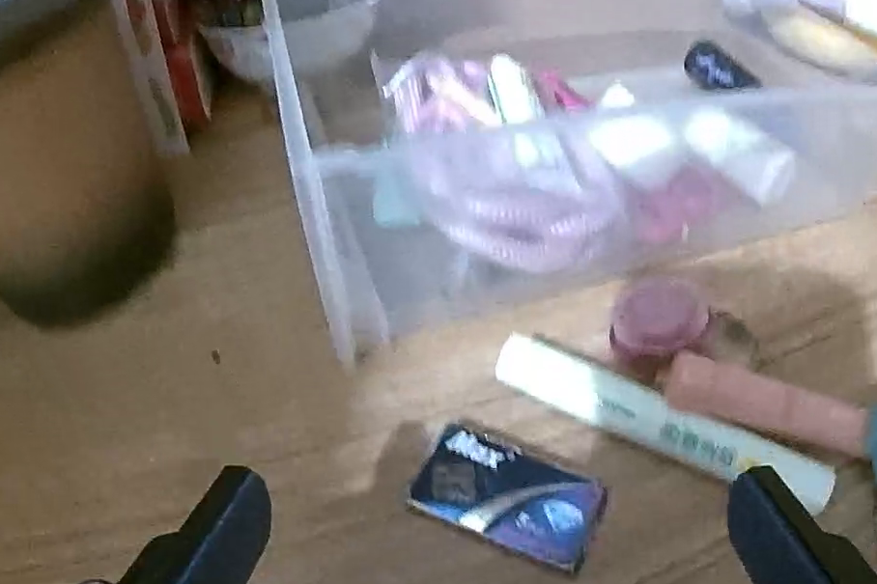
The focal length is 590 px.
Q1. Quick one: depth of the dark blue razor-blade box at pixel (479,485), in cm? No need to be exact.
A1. about 15 centimeters

